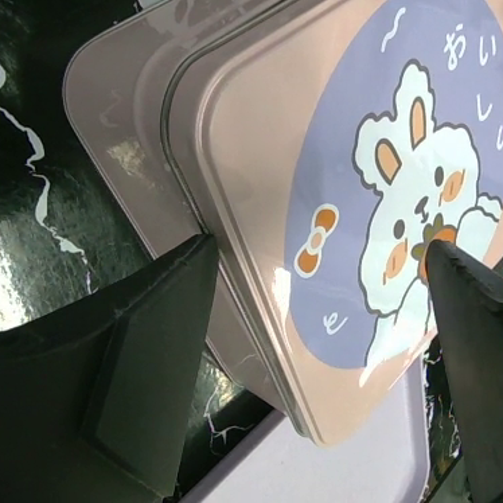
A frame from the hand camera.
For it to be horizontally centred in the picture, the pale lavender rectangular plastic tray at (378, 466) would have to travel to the left.
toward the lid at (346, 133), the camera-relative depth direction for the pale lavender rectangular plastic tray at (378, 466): closer
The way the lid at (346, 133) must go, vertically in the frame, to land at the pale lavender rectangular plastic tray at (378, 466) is down.
